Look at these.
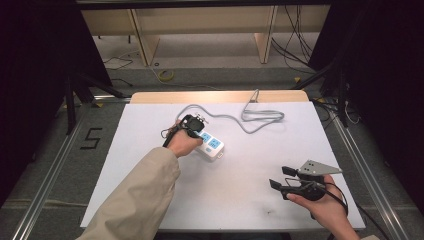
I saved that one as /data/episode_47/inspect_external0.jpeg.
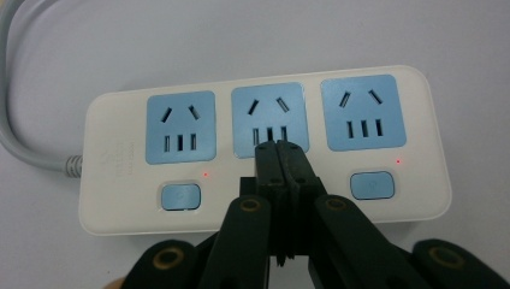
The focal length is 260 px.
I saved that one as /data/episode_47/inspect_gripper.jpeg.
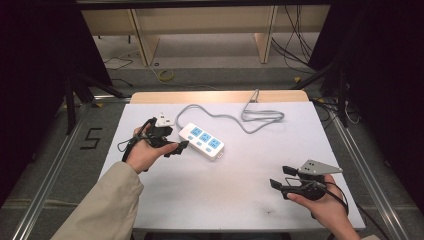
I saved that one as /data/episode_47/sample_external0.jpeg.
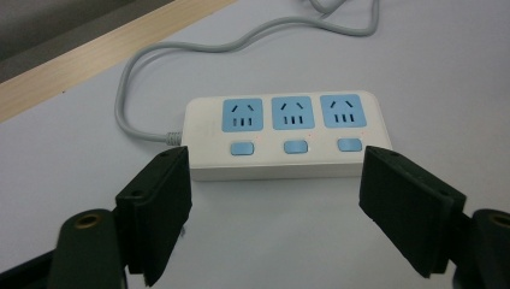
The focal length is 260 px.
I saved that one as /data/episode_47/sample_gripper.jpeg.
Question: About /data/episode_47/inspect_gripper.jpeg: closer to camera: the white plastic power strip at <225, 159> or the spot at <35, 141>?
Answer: The white plastic power strip at <225, 159> is in front.

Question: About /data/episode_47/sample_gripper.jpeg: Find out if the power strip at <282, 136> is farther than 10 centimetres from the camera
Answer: yep

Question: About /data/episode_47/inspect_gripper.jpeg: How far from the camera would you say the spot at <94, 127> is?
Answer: Depth: 12.8 centimetres.

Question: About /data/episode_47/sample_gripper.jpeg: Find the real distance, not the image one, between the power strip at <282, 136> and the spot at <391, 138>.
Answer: Roughly 10.6 centimetres in a straight line.

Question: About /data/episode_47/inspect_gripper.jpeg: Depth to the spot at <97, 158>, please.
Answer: I'd estimate 12.4 centimetres.

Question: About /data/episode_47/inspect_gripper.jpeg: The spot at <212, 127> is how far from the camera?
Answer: About 12.1 centimetres.

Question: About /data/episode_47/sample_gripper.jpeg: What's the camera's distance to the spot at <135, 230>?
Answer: 6.8 centimetres or so.

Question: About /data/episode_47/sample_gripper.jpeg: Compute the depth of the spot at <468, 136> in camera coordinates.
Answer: Around 23.5 centimetres.

